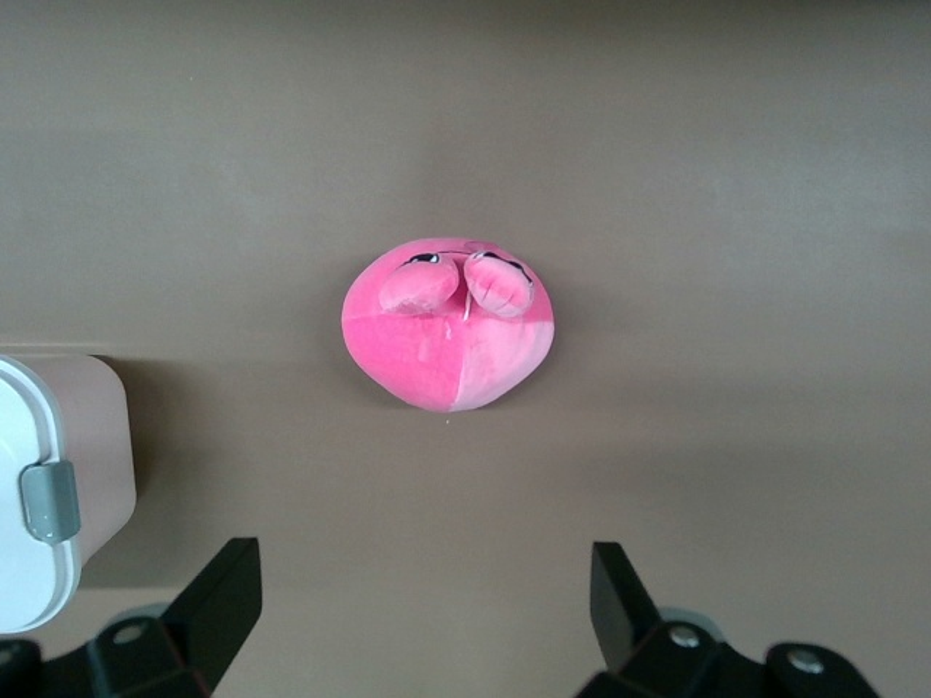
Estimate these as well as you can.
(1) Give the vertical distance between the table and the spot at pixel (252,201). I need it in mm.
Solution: around 0 millimeters
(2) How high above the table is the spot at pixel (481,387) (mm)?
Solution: around 115 millimeters
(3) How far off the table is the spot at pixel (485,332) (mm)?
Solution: around 137 millimeters
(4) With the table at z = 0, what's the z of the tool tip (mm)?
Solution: around 421 millimeters
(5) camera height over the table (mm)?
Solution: around 574 millimeters
